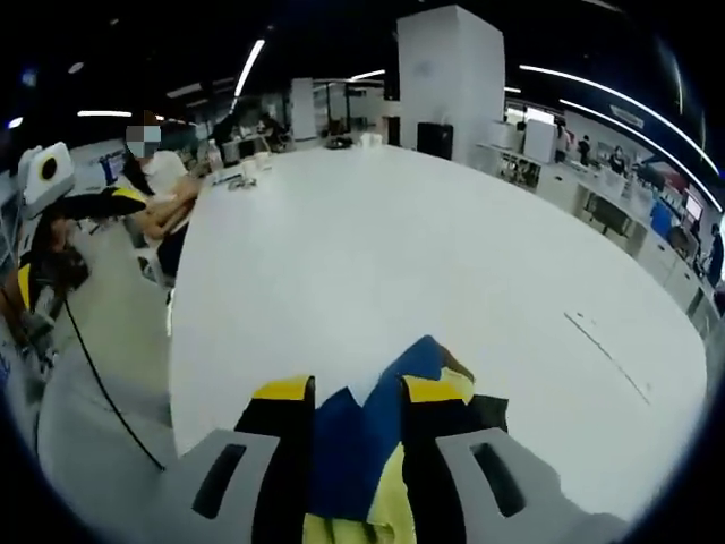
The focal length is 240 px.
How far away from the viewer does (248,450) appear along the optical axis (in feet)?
0.167

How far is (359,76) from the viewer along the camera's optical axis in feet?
15.206

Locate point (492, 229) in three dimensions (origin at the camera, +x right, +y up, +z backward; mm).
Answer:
(319, 105, -500)

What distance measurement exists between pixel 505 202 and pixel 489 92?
2606mm

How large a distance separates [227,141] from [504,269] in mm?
5921

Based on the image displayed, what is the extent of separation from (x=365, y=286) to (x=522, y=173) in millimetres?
4245

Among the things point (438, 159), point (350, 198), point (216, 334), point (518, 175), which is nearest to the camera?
point (216, 334)

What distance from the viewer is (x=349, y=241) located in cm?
46.8

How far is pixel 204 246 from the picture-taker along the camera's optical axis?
19.41 inches

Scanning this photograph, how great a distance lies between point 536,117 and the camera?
2.864 meters

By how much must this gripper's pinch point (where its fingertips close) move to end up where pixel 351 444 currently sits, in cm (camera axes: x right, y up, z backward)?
(-1.6, -7.3, -1.9)

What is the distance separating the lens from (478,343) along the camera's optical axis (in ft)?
0.878

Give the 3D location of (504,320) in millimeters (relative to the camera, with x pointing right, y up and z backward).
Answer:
(211, -67, -294)

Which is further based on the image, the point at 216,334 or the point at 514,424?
the point at 216,334

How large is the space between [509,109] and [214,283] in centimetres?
664.3

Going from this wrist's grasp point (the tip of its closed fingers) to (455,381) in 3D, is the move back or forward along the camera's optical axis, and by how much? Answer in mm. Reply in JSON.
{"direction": "forward", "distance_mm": 102}

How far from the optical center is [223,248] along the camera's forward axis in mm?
476

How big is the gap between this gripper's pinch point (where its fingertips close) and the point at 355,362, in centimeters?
14.4

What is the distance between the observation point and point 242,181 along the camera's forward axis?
85.6 centimetres

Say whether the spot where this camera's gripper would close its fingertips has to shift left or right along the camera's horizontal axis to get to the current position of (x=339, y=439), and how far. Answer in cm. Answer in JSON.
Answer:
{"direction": "left", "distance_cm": 2.6}

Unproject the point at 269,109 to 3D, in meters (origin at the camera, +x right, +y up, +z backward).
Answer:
(-2.122, 3.924, -4.467)

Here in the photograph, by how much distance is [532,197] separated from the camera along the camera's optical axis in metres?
0.701

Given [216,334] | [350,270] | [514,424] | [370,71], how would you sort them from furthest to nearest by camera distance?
[370,71] > [350,270] > [216,334] > [514,424]

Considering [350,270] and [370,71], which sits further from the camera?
[370,71]

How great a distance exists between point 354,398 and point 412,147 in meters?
3.213

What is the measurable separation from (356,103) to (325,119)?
92.4 centimetres

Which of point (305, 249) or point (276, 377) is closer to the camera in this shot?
point (276, 377)
